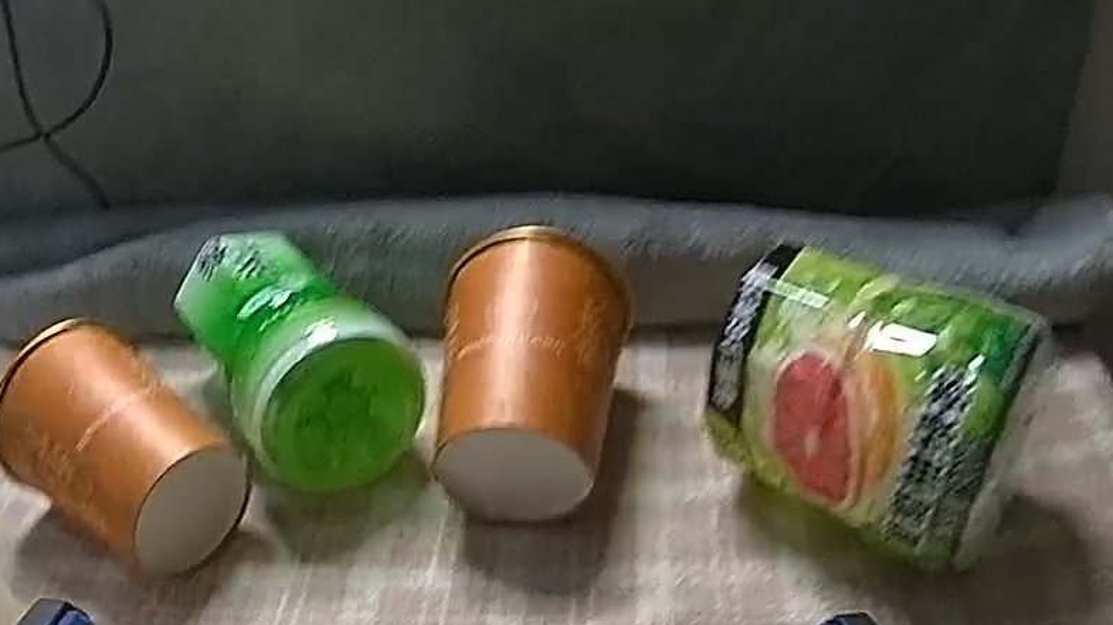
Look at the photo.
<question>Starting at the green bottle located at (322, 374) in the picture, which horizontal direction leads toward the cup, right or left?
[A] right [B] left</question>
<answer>A</answer>
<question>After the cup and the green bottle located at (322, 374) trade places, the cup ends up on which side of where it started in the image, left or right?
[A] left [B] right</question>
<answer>A</answer>
